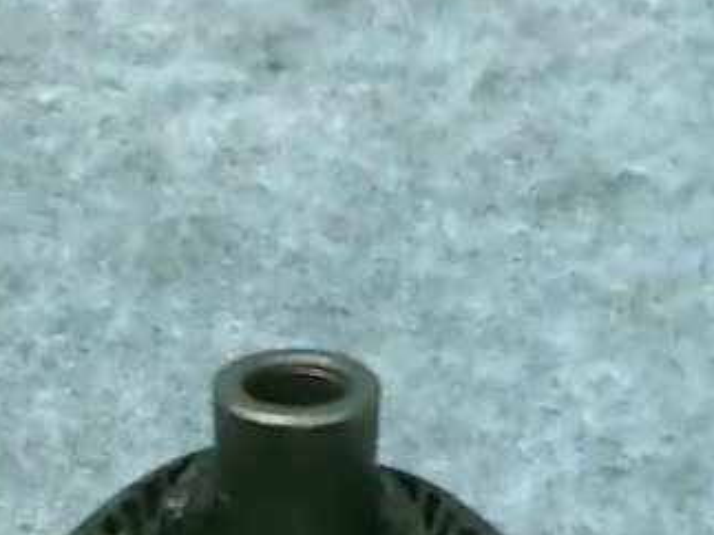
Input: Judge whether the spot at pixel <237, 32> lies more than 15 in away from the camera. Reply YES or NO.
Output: NO.
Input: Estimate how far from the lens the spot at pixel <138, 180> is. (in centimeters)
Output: 16.0 cm.
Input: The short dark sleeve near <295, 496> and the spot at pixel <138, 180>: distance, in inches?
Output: 2.9 in.
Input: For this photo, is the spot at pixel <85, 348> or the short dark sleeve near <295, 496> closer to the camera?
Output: The short dark sleeve near <295, 496>.
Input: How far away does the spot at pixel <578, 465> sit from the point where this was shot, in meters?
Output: 0.141 m.
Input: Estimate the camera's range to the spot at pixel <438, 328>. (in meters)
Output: 0.148 m.
